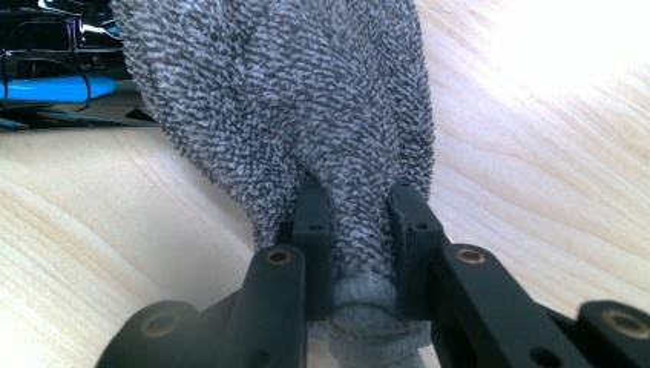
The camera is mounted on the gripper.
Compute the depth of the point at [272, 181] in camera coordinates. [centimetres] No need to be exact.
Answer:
9cm
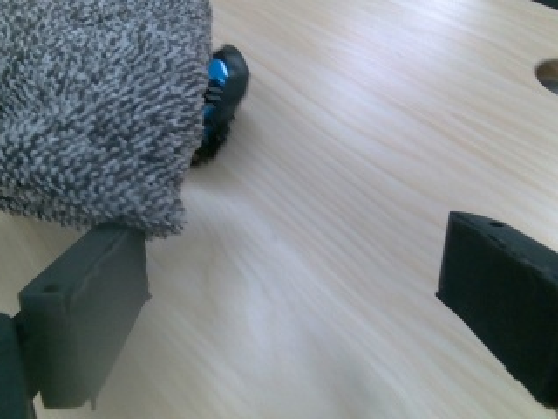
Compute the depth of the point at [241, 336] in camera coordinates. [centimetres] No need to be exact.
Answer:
15cm
